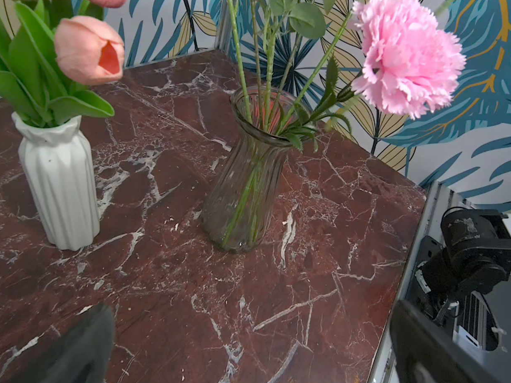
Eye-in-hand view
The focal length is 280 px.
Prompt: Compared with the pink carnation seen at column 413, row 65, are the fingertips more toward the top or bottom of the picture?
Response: bottom

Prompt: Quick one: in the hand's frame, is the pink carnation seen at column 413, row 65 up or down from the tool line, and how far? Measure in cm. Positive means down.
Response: -6.1

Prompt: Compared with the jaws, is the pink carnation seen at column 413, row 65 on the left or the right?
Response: right

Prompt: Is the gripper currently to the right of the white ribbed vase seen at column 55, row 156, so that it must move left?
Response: yes

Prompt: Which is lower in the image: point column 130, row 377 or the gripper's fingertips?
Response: point column 130, row 377

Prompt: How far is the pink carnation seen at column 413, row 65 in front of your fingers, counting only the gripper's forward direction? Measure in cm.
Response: 8.8

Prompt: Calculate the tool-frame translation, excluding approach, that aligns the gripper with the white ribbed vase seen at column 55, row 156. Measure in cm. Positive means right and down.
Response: [-18.4, 3.3]

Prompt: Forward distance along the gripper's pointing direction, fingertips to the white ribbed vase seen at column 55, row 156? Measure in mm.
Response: 172

